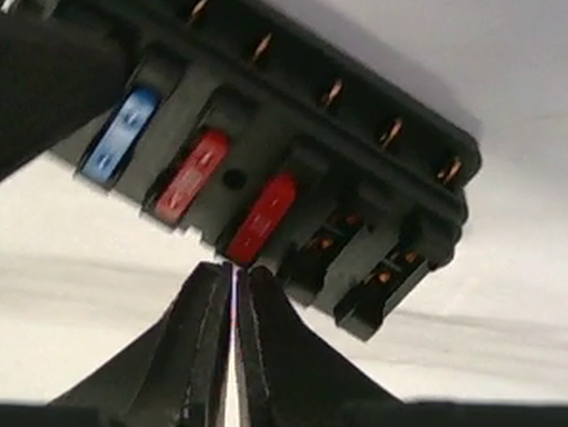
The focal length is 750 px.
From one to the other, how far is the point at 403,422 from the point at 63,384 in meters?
0.202

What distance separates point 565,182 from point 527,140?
0.015 m

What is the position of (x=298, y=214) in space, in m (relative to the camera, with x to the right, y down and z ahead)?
(0.003, 0.000, 0.155)

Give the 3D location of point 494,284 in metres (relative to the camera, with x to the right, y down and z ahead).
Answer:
(0.053, 0.018, 0.192)

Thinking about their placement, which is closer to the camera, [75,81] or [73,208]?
[75,81]

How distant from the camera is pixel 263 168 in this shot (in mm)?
154

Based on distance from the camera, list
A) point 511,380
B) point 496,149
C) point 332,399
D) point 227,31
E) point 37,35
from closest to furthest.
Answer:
point 332,399
point 37,35
point 227,31
point 496,149
point 511,380

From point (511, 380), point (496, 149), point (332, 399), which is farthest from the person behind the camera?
point (511, 380)

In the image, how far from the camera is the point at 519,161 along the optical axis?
173 mm

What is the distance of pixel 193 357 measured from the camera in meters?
0.094

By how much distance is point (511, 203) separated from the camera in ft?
0.588

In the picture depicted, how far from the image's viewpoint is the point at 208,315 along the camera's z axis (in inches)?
4.52

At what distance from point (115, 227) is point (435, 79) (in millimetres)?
87

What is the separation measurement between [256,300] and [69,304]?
4.08 inches

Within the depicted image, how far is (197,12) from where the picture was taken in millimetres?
147

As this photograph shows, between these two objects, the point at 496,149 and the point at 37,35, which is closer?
the point at 37,35

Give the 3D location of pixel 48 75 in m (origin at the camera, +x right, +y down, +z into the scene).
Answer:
(-0.036, -0.021, 0.111)

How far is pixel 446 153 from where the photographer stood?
161mm

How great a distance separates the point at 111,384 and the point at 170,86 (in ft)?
0.241

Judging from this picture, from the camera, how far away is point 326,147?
149 mm

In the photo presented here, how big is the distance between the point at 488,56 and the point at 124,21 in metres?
0.077

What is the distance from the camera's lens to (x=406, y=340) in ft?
0.672
